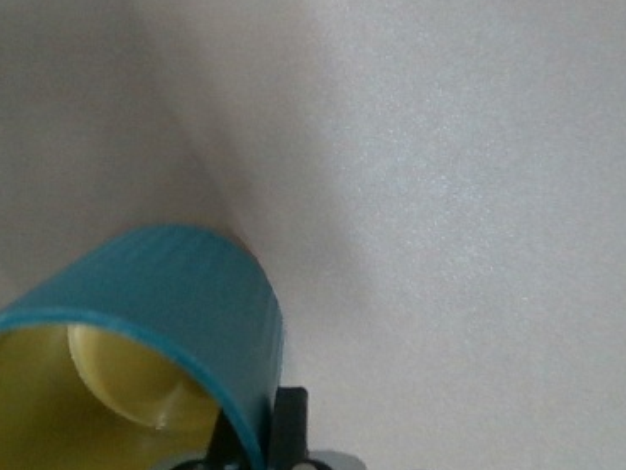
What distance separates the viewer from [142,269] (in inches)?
6.49

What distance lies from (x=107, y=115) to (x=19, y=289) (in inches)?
2.63

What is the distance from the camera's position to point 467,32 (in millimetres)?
203

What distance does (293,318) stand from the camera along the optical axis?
226mm

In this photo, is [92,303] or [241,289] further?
[241,289]

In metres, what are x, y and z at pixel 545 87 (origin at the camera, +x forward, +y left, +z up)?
(0.209, -0.075, 0.048)

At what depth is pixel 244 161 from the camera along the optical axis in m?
0.212

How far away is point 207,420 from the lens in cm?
22.6

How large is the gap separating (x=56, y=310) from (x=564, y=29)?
6.71 inches

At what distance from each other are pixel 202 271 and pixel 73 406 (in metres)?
0.072

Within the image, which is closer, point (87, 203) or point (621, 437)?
point (87, 203)

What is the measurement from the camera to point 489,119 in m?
0.211

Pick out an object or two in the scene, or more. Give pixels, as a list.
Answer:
- cup [127,350]

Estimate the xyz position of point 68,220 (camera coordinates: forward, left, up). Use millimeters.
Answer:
(215, 80, 5)

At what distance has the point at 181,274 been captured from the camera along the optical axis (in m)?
0.169

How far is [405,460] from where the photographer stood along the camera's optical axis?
0.242 m

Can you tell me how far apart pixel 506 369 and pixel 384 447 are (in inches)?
2.03

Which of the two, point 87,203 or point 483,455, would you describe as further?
point 483,455
